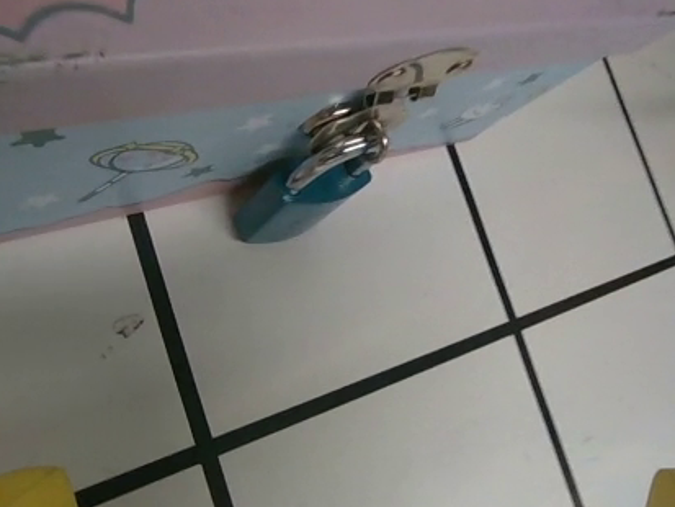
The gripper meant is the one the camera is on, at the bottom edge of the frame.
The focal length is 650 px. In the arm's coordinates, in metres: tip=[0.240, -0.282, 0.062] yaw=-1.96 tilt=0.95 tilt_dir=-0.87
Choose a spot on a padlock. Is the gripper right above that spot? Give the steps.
Padlock: at (303, 200)
Going straight down, the gripper lands at: (224, 497)
Gap right in the image ≈ 0.003 m
Gap up in the image ≈ 0.059 m
Image right, in the arm's axes = (cos(yaw), sin(yaw)) = (cos(-1.96), sin(-1.96)) = (-0.379, -0.925)
Image up, in the arm's axes = (-sin(yaw), cos(yaw)) = (0.925, -0.379)
Move = gap right × image right + gap up × image up = 0.003 × (-0.379, -0.925) + 0.059 × (0.925, -0.379) = (0.053, -0.025) m
New position = tip + move = (0.240, -0.282) + (0.053, -0.025) = (0.293, -0.307) m
Distance to move = √(0.053² + (-0.025)²) = 0.059 m
Lined up (within 0.02 m)? 0.059 ≥ 0.02, so no
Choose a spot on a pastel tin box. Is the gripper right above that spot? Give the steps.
Pastel tin box: at (159, 13)
Going straight down, the gripper lands at: (224, 497)
Gap right in the image ≈ -0.041 m
Gap up in the image ≈ 0.052 m
Image right, in the arm's axes = (cos(yaw), sin(yaw)) = (cos(-1.96), sin(-1.96)) = (-0.379, -0.925)
Image up, in the arm's axes = (-sin(yaw), cos(yaw)) = (0.925, -0.379)
Move = gap right × image right + gap up × image up = -0.041 × (-0.379, -0.925) + 0.052 × (0.925, -0.379) = (0.064, 0.018) m
New position = tip + move = (0.240, -0.282) + (0.064, 0.018) = (0.304, -0.264) m
Distance to move = √(0.064² + 0.018²) = 0.066 m
Lined up (within 0.02 m)? 0.066 ≥ 0.02, so no
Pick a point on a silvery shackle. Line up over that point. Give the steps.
Silvery shackle: at (345, 151)
Going straight down, the gripper lands at: (224, 497)
Gap right in the image ≈ 0.002 m
Gap up in the image ≈ 0.063 m
Image right, in the arm's axes = (cos(yaw), sin(yaw)) = (cos(-1.96), sin(-1.96)) = (-0.379, -0.925)
Image up, in the arm's axes = (-sin(yaw), cos(yaw)) = (0.925, -0.379)
Move = gap right × image right + gap up × image up = 0.002 × (-0.379, -0.925) + 0.063 × (0.925, -0.379) = (0.058, -0.026) m
New position = tip + move = (0.240, -0.282) + (0.058, -0.026) = (0.298, -0.308) m
Distance to move = √(0.058² + (-0.026)²) = 0.064 m
Lined up already (within 0.02 m)? 0.064 ≥ 0.02, so no
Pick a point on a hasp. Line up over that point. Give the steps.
Hasp: at (420, 71)
Going straight down, the gripper lands at: (224, 497)
Gap right in the image ≈ 0.004 m
Gap up in the image ≈ 0.067 m
Image right, in the arm's axes = (cos(yaw), sin(yaw)) = (cos(-1.96), sin(-1.96)) = (-0.379, -0.925)
Image up, in the arm's axes = (-sin(yaw), cos(yaw)) = (0.925, -0.379)
Move = gap right × image right + gap up × image up = 0.004 × (-0.379, -0.925) + 0.067 × (0.925, -0.379) = (0.060, -0.029) m
New position = tip + move = (0.240, -0.282) + (0.060, -0.029) = (0.300, -0.311) m
Distance to move = √(0.060² + (-0.029)²) = 0.067 m
Lined up already (within 0.02 m)? 0.067 ≥ 0.02, so no
